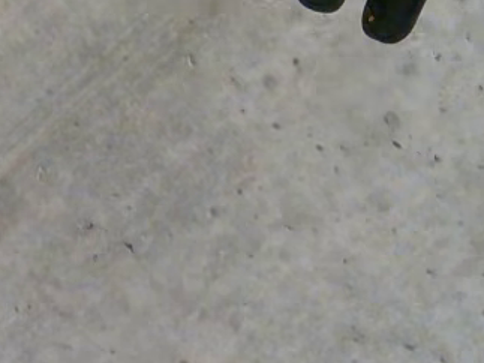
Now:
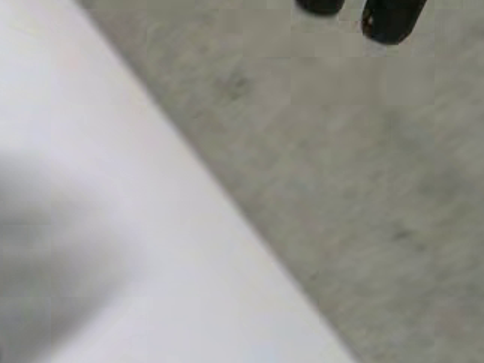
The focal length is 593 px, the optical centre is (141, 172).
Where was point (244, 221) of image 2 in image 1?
out of view
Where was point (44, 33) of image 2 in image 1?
out of view
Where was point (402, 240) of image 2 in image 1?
out of view
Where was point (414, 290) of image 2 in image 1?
out of view
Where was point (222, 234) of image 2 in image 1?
out of view
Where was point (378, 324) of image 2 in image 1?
out of view
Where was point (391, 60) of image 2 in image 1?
out of view
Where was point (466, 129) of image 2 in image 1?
out of view
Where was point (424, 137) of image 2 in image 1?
out of view
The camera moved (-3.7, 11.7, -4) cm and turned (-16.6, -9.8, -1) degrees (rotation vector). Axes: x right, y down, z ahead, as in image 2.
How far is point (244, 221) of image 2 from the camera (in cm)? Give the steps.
Match in image 1: out of view, so can't triangulate
Depth by eye ~ 57.2 cm
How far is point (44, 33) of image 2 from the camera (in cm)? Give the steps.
Match in image 1: out of view, so can't triangulate
Depth by eye ~ 50.5 cm
